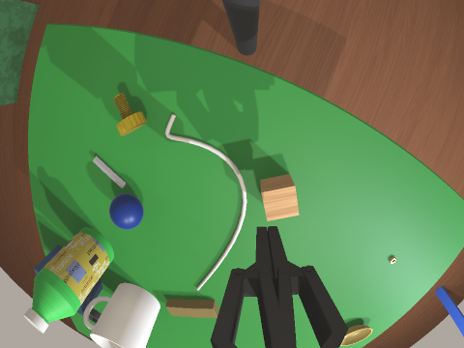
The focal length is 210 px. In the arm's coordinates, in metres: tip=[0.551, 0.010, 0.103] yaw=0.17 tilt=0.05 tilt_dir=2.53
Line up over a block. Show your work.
Block: at (279, 197)
Spot straight below the gripper: (263, 200)
Gap right in the image ≈ 0.012 m
Gap up in the image ≈ 0.018 m
Image right, in the arm's axes = (cos(yaw), sin(yaw)) = (cos(0.17), sin(0.17)) = (0.986, 0.169)
Image up, in the arm's axes = (-sin(yaw), cos(yaw)) = (-0.169, 0.986)
Move = gap right * image right + gap up * image up = 0.012 * (0.986, 0.169) + 0.018 * (-0.169, 0.986) = (0.009, 0.020) m
Target = tip + move = (0.551, 0.010) + (0.009, 0.020) = (0.560, 0.030) m
Distance to move = sqrt(0.009^2 + 0.020^2) = 0.022 m
Lined up to begin with (within 0.02 m)? 0.022 >= 0.02, so no
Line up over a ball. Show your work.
Ball: at (126, 211)
Spot straight below the gripper: (263, 200)
Gap right in the image ≈ -0.138 m
Gap up in the image ≈ 0.000 m
Image right, in the arm's axes = (cos(yaw), sin(yaw)) = (cos(0.17), sin(0.17)) = (0.986, 0.169)
Image up, in the arm's axes = (-sin(yaw), cos(yaw)) = (-0.169, 0.986)
Move = gap right * image right + gap up * image up = -0.138 * (0.986, 0.169) + 0.000 * (-0.169, 0.986) = (-0.136, -0.023) m
Target = tip + move = (0.551, 0.010) + (-0.136, -0.023) = (0.415, -0.013) m
Distance to move = sqrt((-0.136)^2 + (-0.023)^2) = 0.138 m
Lined up to begin with (within 0.02 m)? 0.138 >= 0.02, so no
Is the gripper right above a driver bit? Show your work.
Driver bit: at (109, 172)
Spot straight below the gripper: (263, 200)
Gap right in the image ≈ -0.170 m
Gap up in the image ≈ 0.032 m
Image right, in the arm's axes = (cos(yaw), sin(yaw)) = (cos(0.17), sin(0.17)) = (0.986, 0.169)
Image up, in the arm's axes = (-sin(yaw), cos(yaw)) = (-0.169, 0.986)
Move = gap right * image right + gap up * image up = -0.170 * (0.986, 0.169) + 0.032 * (-0.169, 0.986) = (-0.173, 0.003) m
Target = tip + move = (0.551, 0.010) + (-0.173, 0.003) = (0.378, 0.013) m
Distance to move = sqrt((-0.173)^2 + 0.003^2) = 0.173 m
Lined up (within 0.02 m)? 0.173 >= 0.02, so no
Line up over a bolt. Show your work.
Bolt: at (130, 120)
Spot straight below the gripper: (263, 200)
Gap right in the image ≈ -0.119 m
Gap up in the image ≈ 0.088 m
Image right, in the arm's axes = (cos(yaw), sin(yaw)) = (cos(0.17), sin(0.17)) = (0.986, 0.169)
Image up, in the arm's axes = (-sin(yaw), cos(yaw)) = (-0.169, 0.986)
Move = gap right * image right + gap up * image up = -0.119 * (0.986, 0.169) + 0.088 * (-0.169, 0.986) = (-0.132, 0.067) m
Target = tip + move = (0.551, 0.010) + (-0.132, 0.067) = (0.419, 0.077) m
Distance to move = sqrt((-0.132)^2 + 0.067^2) = 0.148 m
Lined up to begin with (within 0.02 m)? 0.148 >= 0.02, so no
